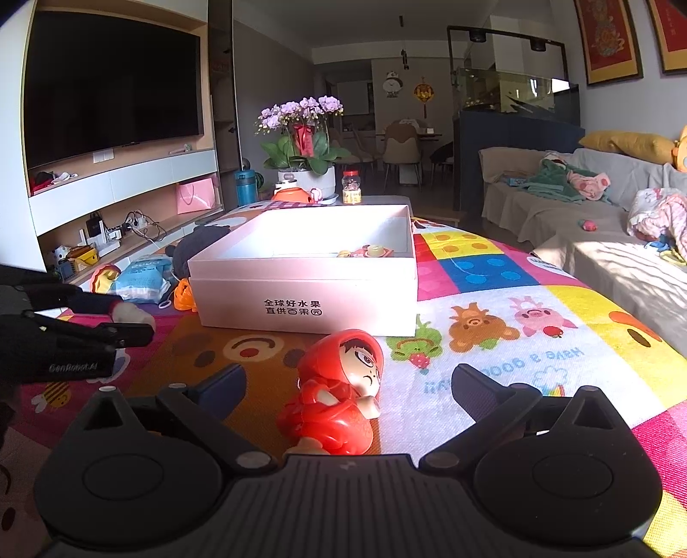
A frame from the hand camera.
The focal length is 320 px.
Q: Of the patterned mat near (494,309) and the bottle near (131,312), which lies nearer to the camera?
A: The bottle, by the look of it.
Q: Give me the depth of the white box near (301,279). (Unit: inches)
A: 9.8in or so.
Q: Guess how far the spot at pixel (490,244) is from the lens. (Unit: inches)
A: Roughly 16.7in.
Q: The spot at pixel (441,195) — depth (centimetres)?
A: It's 330.2cm away.
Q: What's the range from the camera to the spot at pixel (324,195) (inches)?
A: I'd estimate 51.3in.
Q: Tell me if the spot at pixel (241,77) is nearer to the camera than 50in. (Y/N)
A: N
